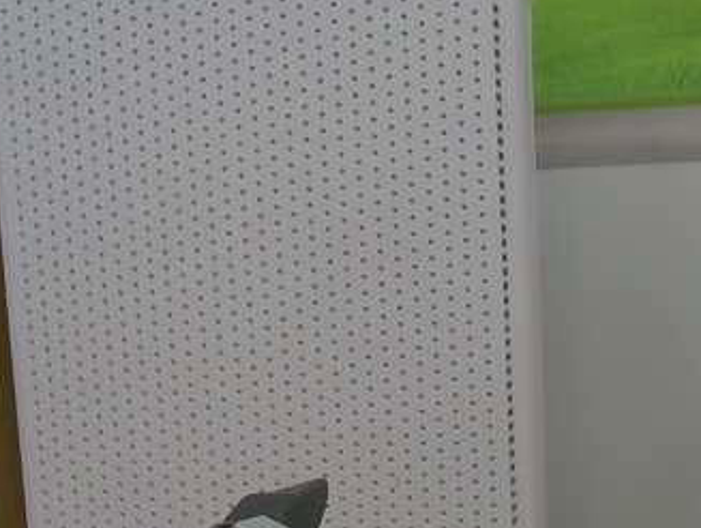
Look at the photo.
[request] Please compare the point at column 552, row 71 and the point at column 247, row 5 and say which is nearer to the camera. Use a full sentence.
[reply] Comparing the point at column 552, row 71 and the point at column 247, row 5, the smaller distance from the camera belongs to the point at column 247, row 5.
[request] Let me check the distance from the point at column 650, row 211 to the point at column 498, row 16. Report lengths in cm. Use a full sentence.
[reply] Taking depth into account, the point at column 650, row 211 and the point at column 498, row 16 are 58.8 centimeters apart.
[request] Distance of the point at column 584, row 473 from camera < 300 centimeters?
[reply] Yep.
